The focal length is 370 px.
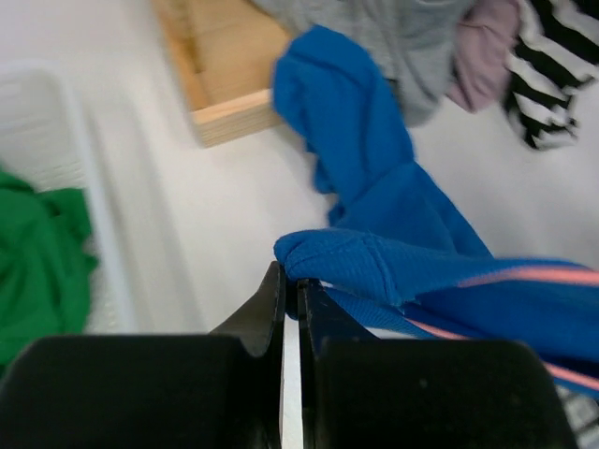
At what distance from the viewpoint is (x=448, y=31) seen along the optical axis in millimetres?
356

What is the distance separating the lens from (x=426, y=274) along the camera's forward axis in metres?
0.15

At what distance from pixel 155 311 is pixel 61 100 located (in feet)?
0.70

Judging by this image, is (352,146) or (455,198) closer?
(352,146)

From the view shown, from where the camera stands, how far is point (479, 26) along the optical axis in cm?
41.2

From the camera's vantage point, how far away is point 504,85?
1.466 ft

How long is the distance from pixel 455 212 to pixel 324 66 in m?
0.20

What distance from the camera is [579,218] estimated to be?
420 mm

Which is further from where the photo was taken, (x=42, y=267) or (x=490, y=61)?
(x=490, y=61)

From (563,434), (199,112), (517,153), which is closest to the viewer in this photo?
(563,434)

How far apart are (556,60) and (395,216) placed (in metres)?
0.28

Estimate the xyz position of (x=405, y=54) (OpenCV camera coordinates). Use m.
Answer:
(0.109, -0.181, 0.378)

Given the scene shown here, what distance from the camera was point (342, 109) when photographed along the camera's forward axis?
1.250ft

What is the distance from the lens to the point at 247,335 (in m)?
0.08

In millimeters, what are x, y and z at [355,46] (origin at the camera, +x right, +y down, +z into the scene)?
(56, -189, 376)

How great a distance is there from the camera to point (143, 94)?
1.416 ft

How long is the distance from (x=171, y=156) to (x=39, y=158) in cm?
13.5

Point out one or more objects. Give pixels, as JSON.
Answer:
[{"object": "white bin", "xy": [80, 159]}]
